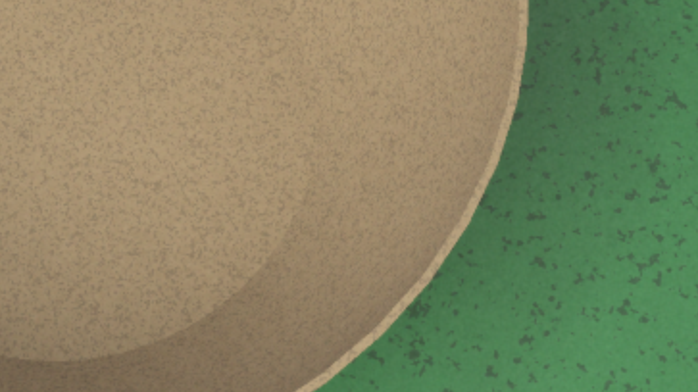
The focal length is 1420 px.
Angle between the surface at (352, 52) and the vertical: 37 deg
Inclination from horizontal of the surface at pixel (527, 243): 0 deg
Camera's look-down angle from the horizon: 71 deg
